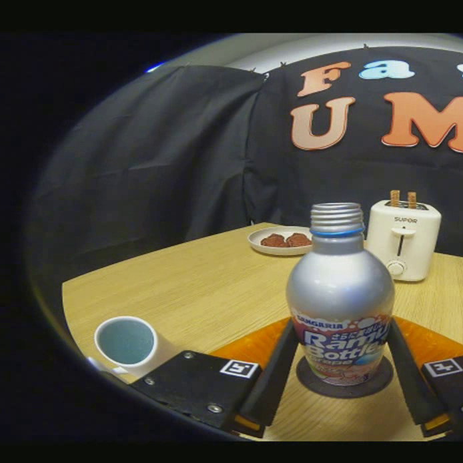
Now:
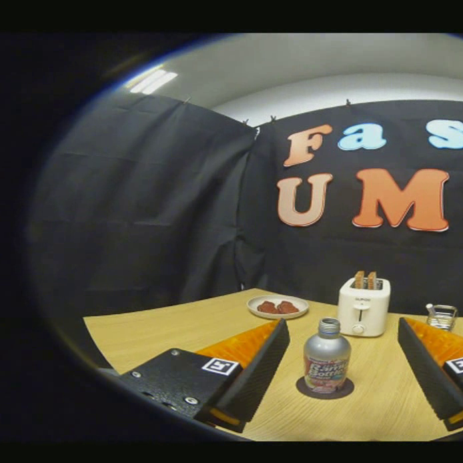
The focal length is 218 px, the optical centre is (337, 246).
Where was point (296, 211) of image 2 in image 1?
[313, 134]
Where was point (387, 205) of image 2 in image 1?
[423, 125]
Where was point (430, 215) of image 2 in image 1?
out of view
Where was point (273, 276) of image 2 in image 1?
[288, 210]
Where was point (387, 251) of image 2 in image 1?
[426, 176]
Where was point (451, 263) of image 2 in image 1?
out of view
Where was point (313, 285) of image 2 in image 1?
hidden
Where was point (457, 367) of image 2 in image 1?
on the gripper
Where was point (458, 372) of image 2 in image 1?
on the gripper
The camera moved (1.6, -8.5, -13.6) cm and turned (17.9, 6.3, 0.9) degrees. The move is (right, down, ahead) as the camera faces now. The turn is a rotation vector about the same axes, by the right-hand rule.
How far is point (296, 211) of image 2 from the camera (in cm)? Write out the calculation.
Same point in image 1: (313, 134)
Lens distortion: too large to triangulate
Depth ≈ 99.4 cm
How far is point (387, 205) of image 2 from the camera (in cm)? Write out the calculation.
Same point in image 1: (423, 125)
Lens distortion: too large to triangulate
Depth ≈ 80.9 cm
